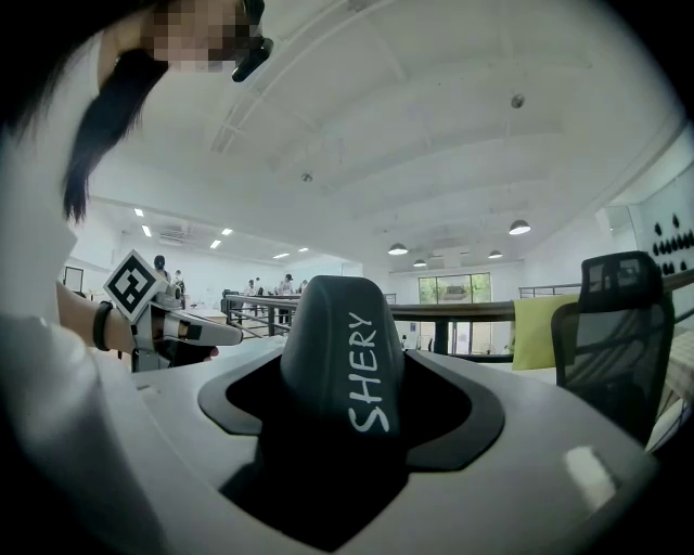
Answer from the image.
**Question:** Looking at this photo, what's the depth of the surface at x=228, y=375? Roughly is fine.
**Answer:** It's roughly 0.06 m from the lens.

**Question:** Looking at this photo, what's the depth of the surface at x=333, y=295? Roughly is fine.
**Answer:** It's roughly 0.10 m from the lens.

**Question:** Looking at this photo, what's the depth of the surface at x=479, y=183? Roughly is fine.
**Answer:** It's roughly 2.86 m from the lens.

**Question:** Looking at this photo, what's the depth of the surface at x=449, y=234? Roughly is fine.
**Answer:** It's roughly 4.89 m from the lens.

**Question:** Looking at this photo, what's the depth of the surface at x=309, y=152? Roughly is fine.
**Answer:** It's roughly 2.50 m from the lens.

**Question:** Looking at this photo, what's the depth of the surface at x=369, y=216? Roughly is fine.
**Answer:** It's roughly 4.63 m from the lens.

